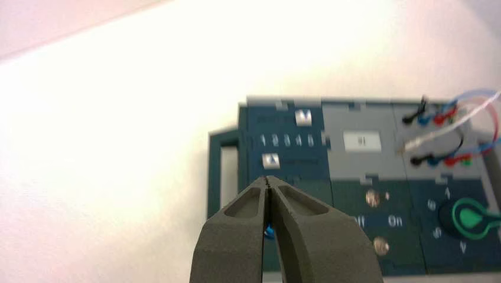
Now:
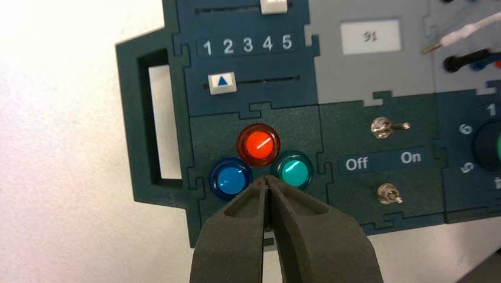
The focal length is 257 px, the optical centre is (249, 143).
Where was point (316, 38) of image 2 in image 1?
[328, 139]
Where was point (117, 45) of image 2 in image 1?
[211, 135]
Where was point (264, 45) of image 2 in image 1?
[297, 142]
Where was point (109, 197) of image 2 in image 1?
[169, 240]
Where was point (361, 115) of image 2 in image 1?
[358, 189]
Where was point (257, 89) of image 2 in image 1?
[292, 167]
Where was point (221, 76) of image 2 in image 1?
[269, 155]
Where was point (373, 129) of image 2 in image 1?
[367, 199]
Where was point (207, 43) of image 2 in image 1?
[262, 137]
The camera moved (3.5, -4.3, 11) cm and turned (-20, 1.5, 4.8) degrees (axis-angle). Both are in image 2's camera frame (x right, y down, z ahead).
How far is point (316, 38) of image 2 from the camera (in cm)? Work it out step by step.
In image 1: (328, 139)
Lens distortion: small
With the camera's turn undone = (328, 139) rotated by (20, -1.5, -4.8) degrees = (322, 38)
Disparity in x = 322 - 316 = 6 px, too small to triangulate
Depth by eye ≈ 20.1 cm
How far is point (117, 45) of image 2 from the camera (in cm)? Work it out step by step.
In image 1: (211, 135)
Lens distortion: small
With the camera's turn undone = (211, 135) rotated by (20, -1.5, -4.8) degrees = (196, 44)
Disparity in x = 196 - 117 = 79 px
Pixels from centre = 196 - 249 = -53 px
Depth = (focal length · move right - pixels from centre · move ahead) / disparity = (257 · 3.5 - (-53) · 11) / 79 = (899.5 - (-583)) / 79 = 1482.5 / 79 = 18.8 cm
